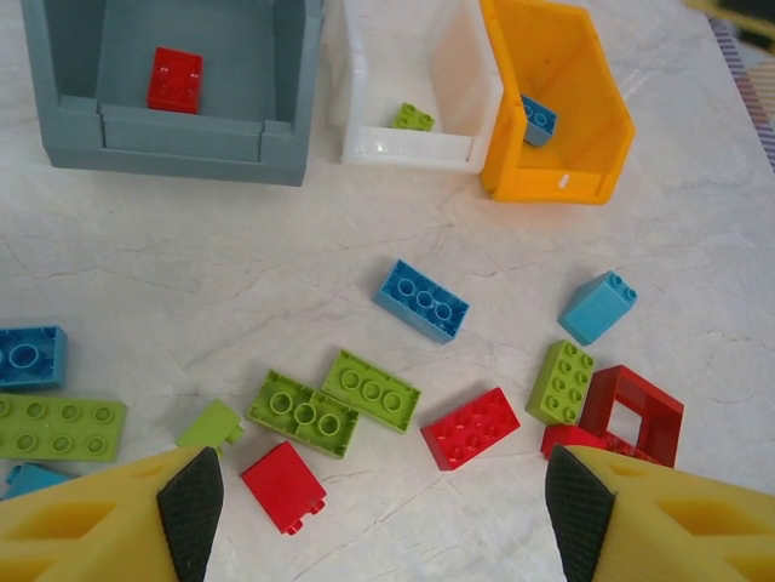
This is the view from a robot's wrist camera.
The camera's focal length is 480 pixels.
If the camera rolled a full turn around its lens axis, which side of the image would the lime green lego at pixel (41, 427) be on, left or right? left
Is it false or true that the lime brick at pixel (372, 391) lies on the side of the lime green lego at pixel (41, 427) opposite the right? false
